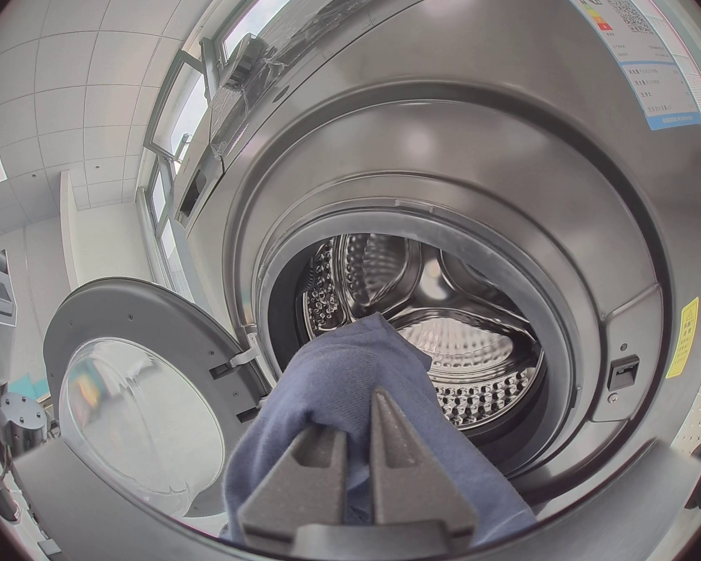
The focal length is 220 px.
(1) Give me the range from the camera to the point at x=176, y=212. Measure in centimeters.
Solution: 28.9 cm
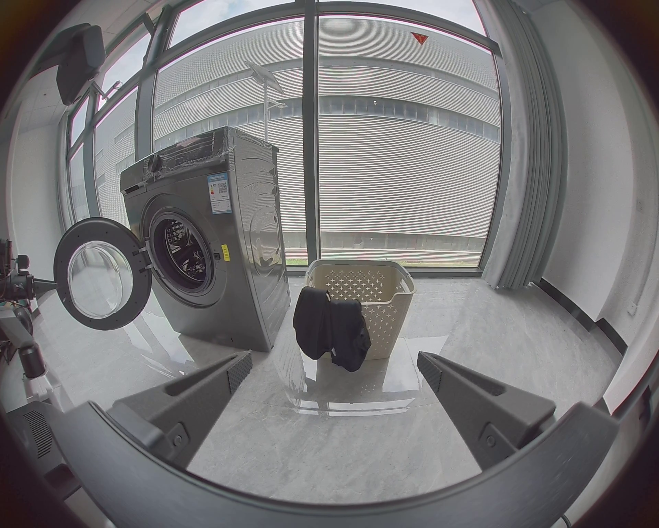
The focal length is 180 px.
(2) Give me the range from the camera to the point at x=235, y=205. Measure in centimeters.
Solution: 44.3 cm
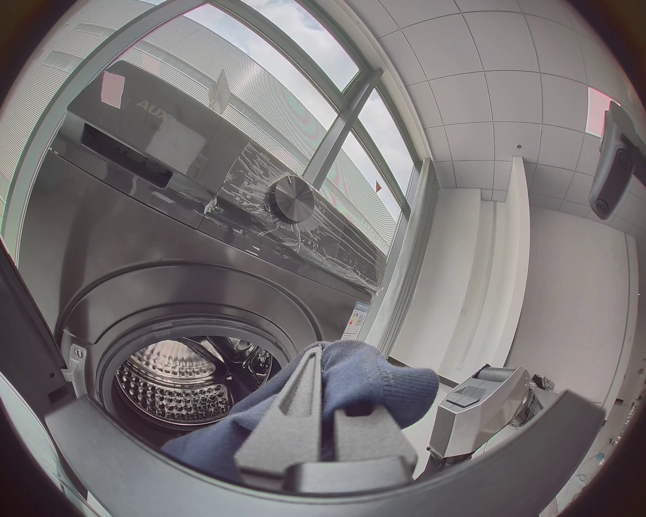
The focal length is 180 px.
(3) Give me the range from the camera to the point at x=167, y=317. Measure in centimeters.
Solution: 14.5 cm
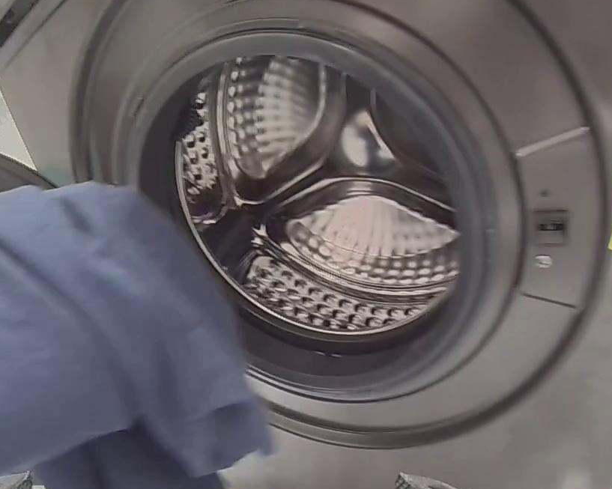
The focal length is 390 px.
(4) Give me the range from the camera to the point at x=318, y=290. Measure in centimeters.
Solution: 65.0 cm
